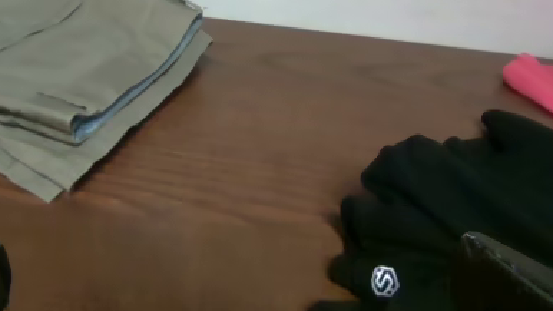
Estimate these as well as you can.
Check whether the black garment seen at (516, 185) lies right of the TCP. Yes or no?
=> Yes.
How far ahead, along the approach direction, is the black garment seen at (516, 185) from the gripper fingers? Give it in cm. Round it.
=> 23 cm.
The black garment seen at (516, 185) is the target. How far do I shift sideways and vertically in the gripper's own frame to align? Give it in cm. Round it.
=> Right 23 cm / down 15 cm.
